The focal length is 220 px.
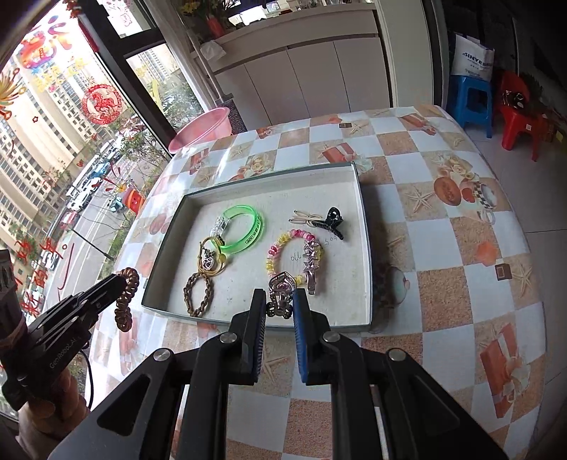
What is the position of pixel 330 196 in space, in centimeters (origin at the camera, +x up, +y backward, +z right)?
(6.2, -29.2, 7.2)

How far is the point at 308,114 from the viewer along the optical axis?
1349 mm

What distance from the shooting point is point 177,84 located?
1115 millimetres

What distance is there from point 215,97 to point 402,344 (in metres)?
1.660

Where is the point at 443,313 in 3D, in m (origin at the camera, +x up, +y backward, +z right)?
(-0.073, -0.164, 0.167)

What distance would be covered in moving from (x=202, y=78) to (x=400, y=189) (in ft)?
5.012

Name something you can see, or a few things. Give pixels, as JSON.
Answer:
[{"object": "shallow grey box lid", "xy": [360, 220]}, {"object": "pink basin", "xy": [202, 131]}, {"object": "green bangle", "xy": [256, 229]}, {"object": "brown spiral hair tie", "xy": [125, 301]}, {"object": "brown braided band", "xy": [199, 293]}, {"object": "pink-yellow spiral band", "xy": [276, 250]}]

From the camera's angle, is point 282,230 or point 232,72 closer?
point 282,230

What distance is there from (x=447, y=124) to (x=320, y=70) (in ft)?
3.641

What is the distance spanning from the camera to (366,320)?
19.0 cm

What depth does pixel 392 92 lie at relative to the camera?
39.91 inches

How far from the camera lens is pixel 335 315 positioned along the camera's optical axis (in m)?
0.206

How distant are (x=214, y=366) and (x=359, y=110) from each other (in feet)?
5.327

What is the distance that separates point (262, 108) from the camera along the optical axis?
1337mm

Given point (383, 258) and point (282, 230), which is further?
point (282, 230)

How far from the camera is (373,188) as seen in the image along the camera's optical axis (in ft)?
0.908

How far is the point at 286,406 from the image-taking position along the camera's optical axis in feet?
0.562

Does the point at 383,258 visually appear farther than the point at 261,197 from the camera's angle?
No
